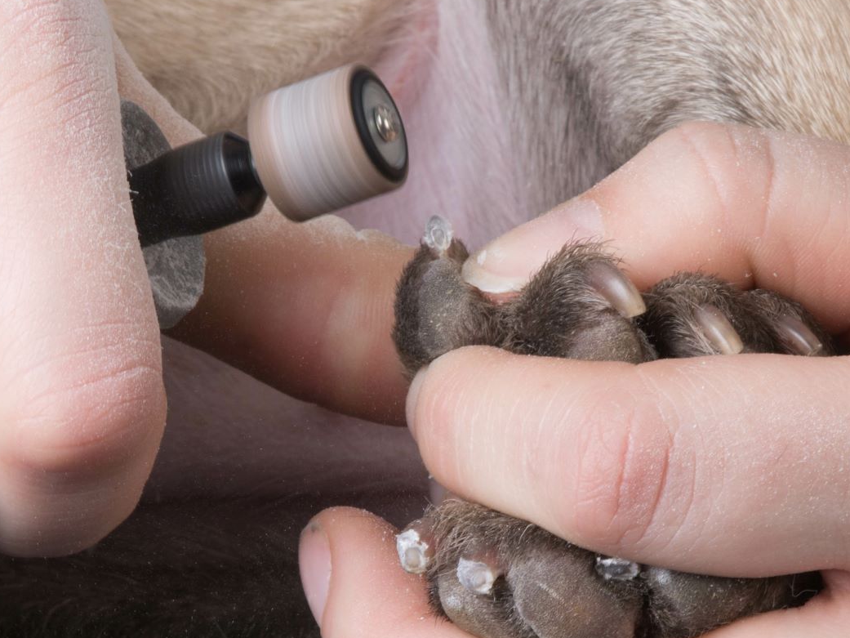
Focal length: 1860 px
1. Depth reading at the nail grinder tool? A rough figure will do. Reply in plain English.
The z-distance from the camera to the nail grinder tool is 18 cm.
2. How far back from the lens is the spot at column 34, row 19? A rough figure will do. Reply in plain English.
The estimated depth of the spot at column 34, row 19 from the camera is 19 cm.
3. How far back from the lens is the spot at column 175, row 180? A rough figure will do. Reply in plain English.
The spot at column 175, row 180 lies at roughly 20 cm from the camera.
4. Distance between the spot at column 191, row 583 and the nail grinder tool at column 280, row 159 please
A rough figure will do. Reply in plain English.
The distance of the spot at column 191, row 583 from the nail grinder tool at column 280, row 159 is about 10 cm.
5. Where along the depth axis is the spot at column 191, row 583, counting from the camera? A rough figure will do. Reply in plain English.
The range from the camera to the spot at column 191, row 583 is 27 cm.
6. Work out how far the spot at column 34, row 19 is from the spot at column 175, row 180. A rough figure will do. Reply in plain English.
The distance from the spot at column 34, row 19 to the spot at column 175, row 180 is 2 cm.
